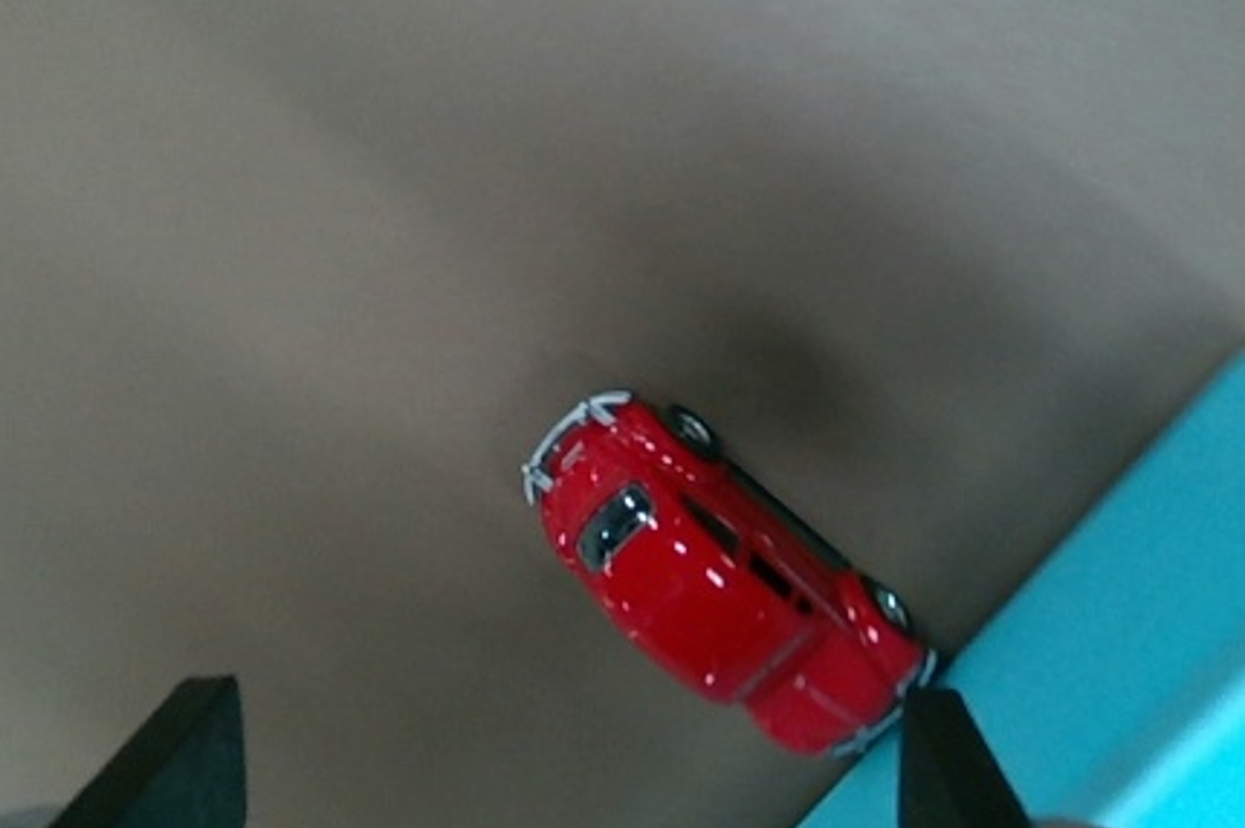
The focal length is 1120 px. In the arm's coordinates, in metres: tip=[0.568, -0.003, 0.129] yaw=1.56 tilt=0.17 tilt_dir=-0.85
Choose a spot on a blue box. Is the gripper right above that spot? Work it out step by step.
Blue box: pixel (1229, 621)
Going straight down, the gripper lands at: (663, 452)
Offset right in the picture ≈ 0.108 m
Offset up in the picture ≈ -0.007 m
Picture right, in the arm's axes = (cos(yaw), sin(yaw)) = (cos(1.56), sin(1.56)) = (0.011, 1.000)
Picture up, in the arm's axes = (-sin(yaw), cos(yaw)) = (-1.000, 0.011)
Move = offset right * picture right + offset up * picture up = 0.108 * (0.011, 1.000) + (-0.007) * (-1.000, 0.011) = (0.008, 0.108) m
Target = tip + move = (0.568, -0.003) + (0.008, 0.108) = (0.576, 0.105) m
Distance to move = sqrt(0.008^2 + 0.108^2) = 0.108 m
Lined up (within 0.02 m)? 0.108 >= 0.02, so no
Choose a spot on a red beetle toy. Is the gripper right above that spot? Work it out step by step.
Red beetle toy: pixel (722, 577)
Going straight down, the gripper lands at: (663, 452)
Offset right in the picture ≈ 0.014 m
Offset up in the picture ≈ -0.025 m
Picture right, in the arm's axes = (cos(yaw), sin(yaw)) = (cos(1.56), sin(1.56)) = (0.011, 1.000)
Picture up, in the arm's axes = (-sin(yaw), cos(yaw)) = (-1.000, 0.011)
Move = offset right * picture right + offset up * picture up = 0.014 * (0.011, 1.000) + (-0.025) * (-1.000, 0.011) = (0.025, 0.014) m
Target = tip + move = (0.568, -0.003) + (0.025, 0.014) = (0.593, 0.011) m
Distance to move = sqrt(0.025^2 + 0.014^2) = 0.029 m
Lined up (within 0.02 m)? 0.029 >= 0.02, so no
